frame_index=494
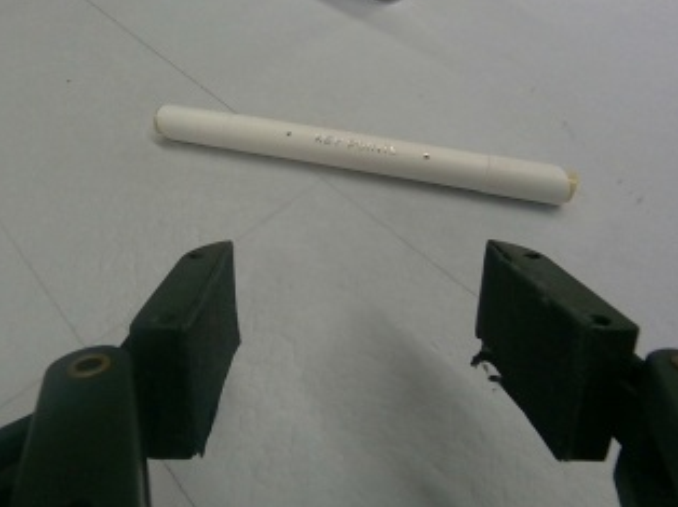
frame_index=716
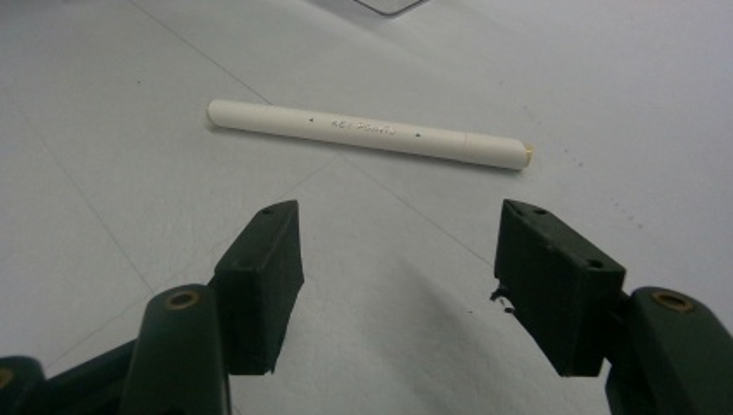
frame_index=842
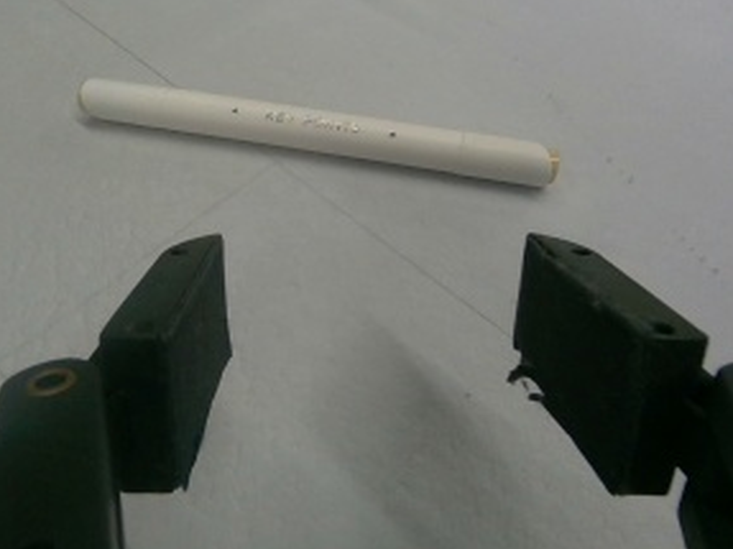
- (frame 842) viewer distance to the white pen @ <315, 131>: 165 millimetres
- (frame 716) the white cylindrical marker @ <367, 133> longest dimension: 146 millimetres
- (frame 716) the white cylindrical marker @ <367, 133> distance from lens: 165 millimetres
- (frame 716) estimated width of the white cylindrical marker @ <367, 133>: 12 millimetres
